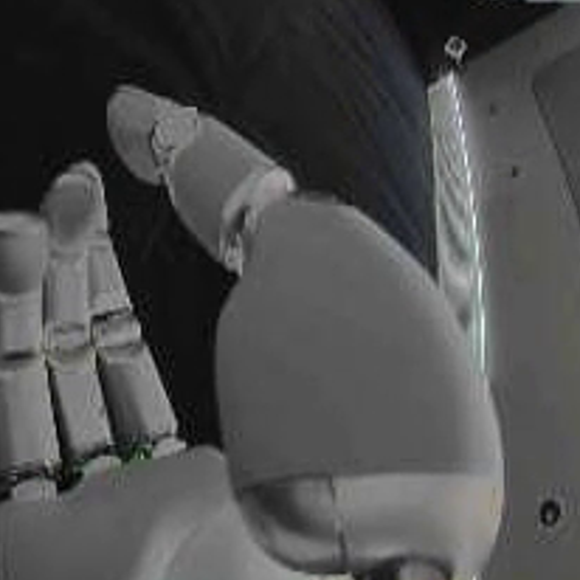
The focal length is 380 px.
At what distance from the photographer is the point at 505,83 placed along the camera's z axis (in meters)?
2.494

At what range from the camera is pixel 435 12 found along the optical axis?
2786mm

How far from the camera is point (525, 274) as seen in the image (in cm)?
175.1

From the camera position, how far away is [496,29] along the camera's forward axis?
2.764 meters

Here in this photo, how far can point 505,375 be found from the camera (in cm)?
159.9

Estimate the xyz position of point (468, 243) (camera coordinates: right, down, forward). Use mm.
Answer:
(1045, -189, 2126)

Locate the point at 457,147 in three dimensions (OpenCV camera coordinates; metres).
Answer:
(1.252, -0.778, 2.613)

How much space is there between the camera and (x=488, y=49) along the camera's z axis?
2876 millimetres

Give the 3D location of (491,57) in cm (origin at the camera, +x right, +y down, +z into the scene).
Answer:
(177.0, -145.3, 278.8)

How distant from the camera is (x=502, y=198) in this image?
2077mm

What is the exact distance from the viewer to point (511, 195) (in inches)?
79.94

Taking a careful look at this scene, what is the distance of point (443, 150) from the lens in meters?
2.725
